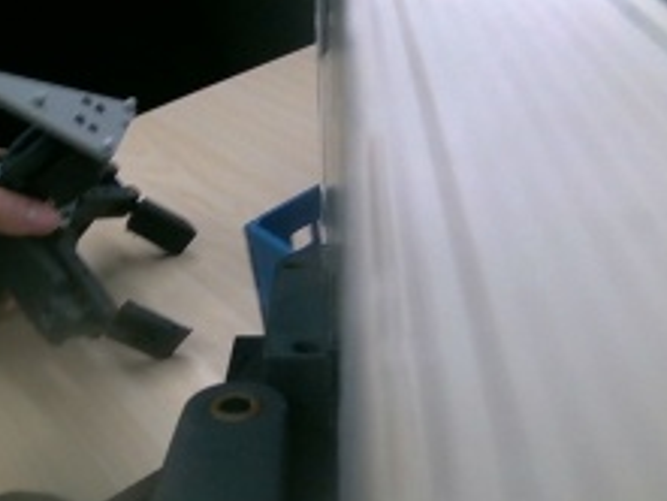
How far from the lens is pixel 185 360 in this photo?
35.7cm

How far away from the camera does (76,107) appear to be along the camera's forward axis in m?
0.319

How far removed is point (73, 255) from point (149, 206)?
0.084 meters

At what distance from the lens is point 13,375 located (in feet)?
1.172

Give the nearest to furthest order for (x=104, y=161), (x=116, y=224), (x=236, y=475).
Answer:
(x=236, y=475), (x=104, y=161), (x=116, y=224)

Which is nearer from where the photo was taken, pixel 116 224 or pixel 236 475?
pixel 236 475

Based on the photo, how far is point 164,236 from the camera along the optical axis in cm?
41.8

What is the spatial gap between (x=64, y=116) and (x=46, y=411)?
151mm

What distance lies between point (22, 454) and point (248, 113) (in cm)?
37.2

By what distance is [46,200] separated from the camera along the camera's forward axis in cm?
32.4

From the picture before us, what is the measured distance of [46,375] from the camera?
1.166 ft

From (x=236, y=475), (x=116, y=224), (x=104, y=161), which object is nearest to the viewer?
(x=236, y=475)

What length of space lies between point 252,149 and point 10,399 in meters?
0.280

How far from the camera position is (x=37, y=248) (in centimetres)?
31.9

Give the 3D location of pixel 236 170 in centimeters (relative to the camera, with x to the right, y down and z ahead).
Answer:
(-7.6, -6.3, 51.9)

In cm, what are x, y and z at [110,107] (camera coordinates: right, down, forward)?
(-11.4, -7.4, 33.5)

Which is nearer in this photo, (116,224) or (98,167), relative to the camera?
(98,167)

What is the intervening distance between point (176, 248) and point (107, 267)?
49mm

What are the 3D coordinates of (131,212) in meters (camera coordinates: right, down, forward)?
(-0.126, -0.024, 0.408)

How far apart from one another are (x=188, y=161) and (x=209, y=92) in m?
0.135

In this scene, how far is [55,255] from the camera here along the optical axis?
1.064 ft

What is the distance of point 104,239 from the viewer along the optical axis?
457 mm
